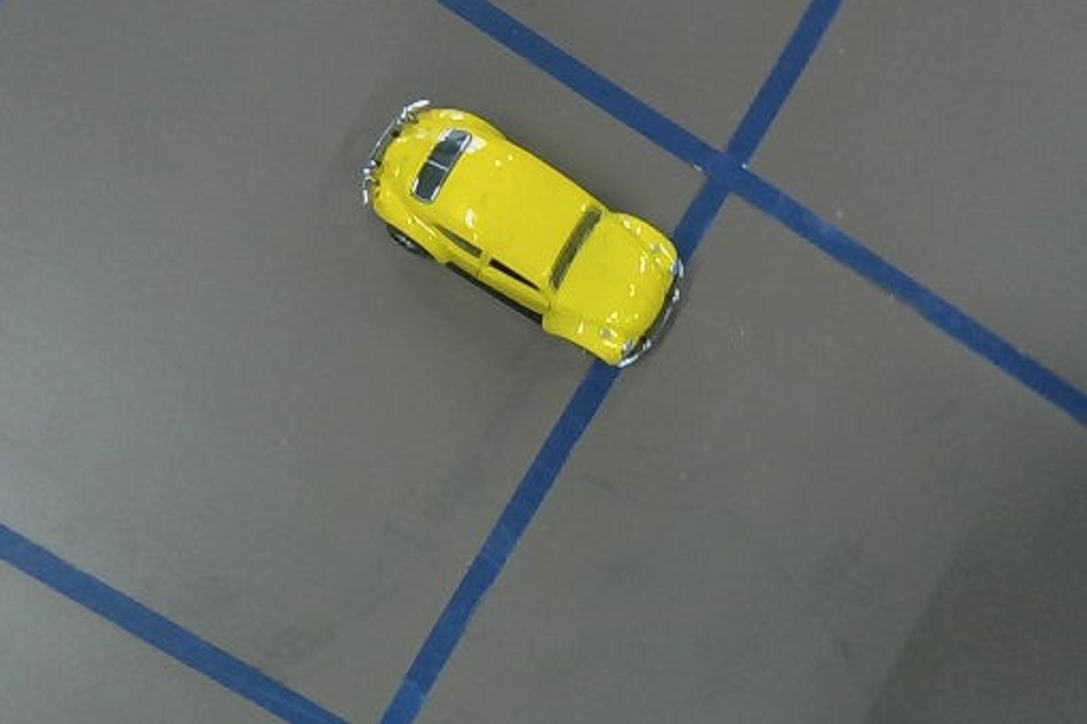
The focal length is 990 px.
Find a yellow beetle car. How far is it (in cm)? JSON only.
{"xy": [462, 197], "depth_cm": 31.2}
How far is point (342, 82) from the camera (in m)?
0.34
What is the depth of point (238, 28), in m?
0.34
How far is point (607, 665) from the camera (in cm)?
35.3
